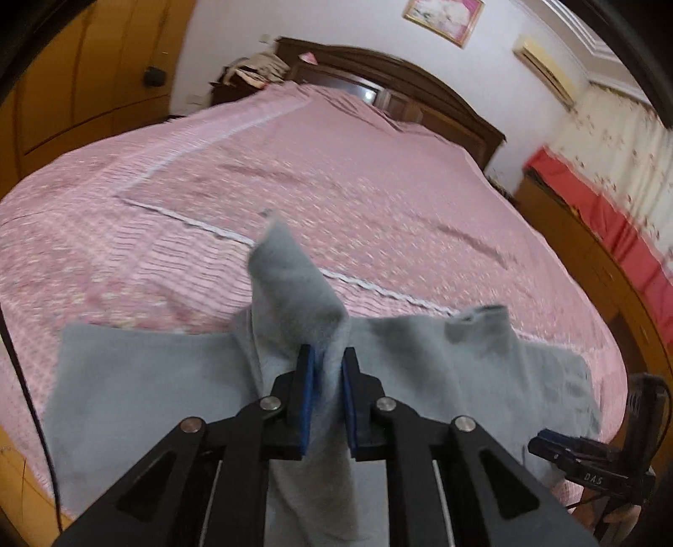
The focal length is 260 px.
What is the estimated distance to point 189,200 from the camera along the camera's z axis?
0.774 feet

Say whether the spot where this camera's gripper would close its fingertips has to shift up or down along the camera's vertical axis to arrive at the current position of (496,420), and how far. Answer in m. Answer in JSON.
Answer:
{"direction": "down", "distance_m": 0.089}

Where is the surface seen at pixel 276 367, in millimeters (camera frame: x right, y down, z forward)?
(-26, 45, 136)

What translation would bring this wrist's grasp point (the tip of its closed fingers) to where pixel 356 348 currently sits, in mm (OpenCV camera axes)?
(23, 9, 48)

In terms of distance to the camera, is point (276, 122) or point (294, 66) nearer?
point (276, 122)

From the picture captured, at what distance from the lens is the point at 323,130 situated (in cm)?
70.7

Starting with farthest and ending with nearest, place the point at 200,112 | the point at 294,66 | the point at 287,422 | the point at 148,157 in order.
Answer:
the point at 294,66 > the point at 200,112 > the point at 148,157 > the point at 287,422

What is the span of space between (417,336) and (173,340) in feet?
0.583

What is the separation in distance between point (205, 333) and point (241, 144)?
37.8 cm

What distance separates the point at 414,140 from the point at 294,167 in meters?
1.374

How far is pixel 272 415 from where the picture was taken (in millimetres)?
70

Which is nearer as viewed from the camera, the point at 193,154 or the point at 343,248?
the point at 343,248

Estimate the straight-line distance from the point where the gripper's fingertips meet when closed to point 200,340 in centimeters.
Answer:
8.3

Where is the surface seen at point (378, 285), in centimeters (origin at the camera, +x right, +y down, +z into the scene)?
(5.1, -0.2, 24.1)

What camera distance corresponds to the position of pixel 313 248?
0.248m

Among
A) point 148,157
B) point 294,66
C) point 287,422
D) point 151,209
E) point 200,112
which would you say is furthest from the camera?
point 294,66

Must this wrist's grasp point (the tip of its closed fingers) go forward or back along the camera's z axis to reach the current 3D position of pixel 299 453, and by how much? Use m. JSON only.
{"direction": "back", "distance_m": 0.068}

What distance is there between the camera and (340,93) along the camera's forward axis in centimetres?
133.5

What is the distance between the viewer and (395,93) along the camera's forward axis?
1550mm

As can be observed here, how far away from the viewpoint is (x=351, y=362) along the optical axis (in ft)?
0.344

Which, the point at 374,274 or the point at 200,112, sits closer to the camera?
the point at 374,274

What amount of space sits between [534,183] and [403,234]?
8.444ft

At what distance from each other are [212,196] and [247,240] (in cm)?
8.2

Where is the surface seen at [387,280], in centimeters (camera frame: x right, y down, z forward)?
(6.1, -0.6, 25.0)

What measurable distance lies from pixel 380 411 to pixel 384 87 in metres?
2.222

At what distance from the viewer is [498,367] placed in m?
0.211

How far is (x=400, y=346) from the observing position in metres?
0.186
